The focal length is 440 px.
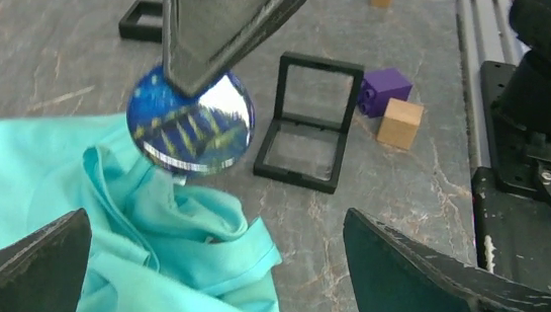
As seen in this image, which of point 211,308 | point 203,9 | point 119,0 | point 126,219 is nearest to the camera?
point 203,9

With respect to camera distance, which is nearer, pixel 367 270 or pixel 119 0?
pixel 367 270

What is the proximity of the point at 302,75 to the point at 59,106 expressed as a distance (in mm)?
256

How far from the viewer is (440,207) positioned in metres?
0.36

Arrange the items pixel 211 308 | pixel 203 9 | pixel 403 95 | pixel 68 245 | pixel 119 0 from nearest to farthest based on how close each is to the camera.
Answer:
pixel 68 245 < pixel 203 9 < pixel 211 308 < pixel 403 95 < pixel 119 0

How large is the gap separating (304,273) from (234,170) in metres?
0.11

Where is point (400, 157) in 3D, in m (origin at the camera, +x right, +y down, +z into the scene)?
(0.109, 0.002, 0.403)

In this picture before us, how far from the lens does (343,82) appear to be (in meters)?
0.48

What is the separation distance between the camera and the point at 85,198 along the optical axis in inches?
9.79

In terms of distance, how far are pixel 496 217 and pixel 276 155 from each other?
18.1 centimetres

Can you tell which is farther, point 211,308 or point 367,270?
point 211,308

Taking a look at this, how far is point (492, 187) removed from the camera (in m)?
0.39

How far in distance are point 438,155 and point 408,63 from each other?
152mm

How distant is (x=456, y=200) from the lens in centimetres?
37.2

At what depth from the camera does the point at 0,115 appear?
393 mm

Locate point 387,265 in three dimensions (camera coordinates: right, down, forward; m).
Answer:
(0.028, 0.028, 0.114)

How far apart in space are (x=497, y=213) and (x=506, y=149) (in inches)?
2.80

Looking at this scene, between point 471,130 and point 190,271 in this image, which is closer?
point 190,271

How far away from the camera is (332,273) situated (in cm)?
31.0

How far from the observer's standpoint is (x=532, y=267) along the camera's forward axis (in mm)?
330

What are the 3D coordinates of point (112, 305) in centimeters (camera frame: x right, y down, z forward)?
(-7.9, 7.3, 20.3)

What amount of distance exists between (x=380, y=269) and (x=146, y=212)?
165 millimetres

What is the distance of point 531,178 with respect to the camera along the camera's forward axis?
38.6cm
